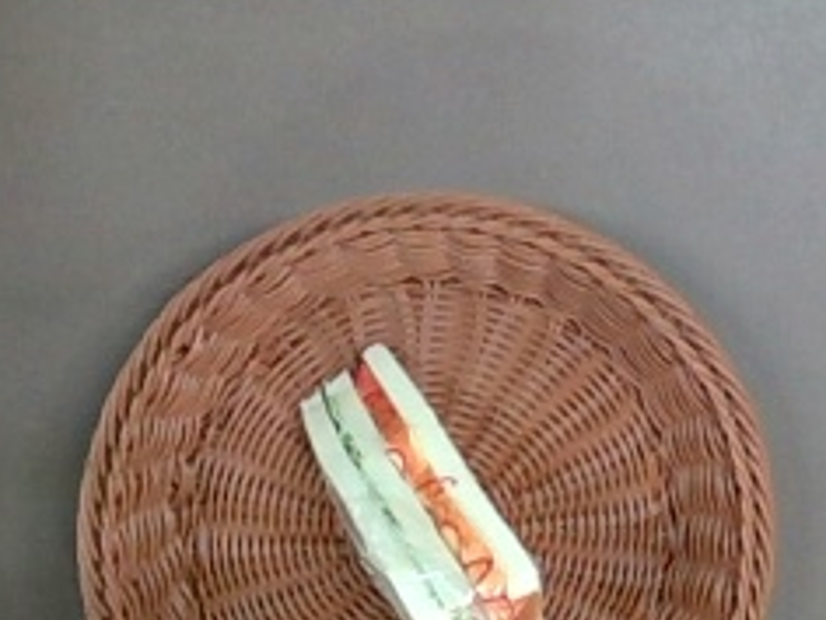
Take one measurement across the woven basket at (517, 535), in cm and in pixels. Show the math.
Physical size ≈ 29.1 cm
Edges: (78, 535), (771, 535)
Size in pixels = 771 − 78 = 693 px
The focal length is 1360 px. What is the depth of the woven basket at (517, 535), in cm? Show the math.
Depth = focal length × physical size / size in pixels = 1360 × 29.1 / 693 = 57.1 cm
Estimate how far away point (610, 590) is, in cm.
61.4
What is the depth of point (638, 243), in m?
0.614
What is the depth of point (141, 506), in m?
0.578
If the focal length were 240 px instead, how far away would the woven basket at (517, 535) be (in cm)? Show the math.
Depth = focal length × physical size / size in pixels = 240 × 29.1 / 693 = 10.1 cm
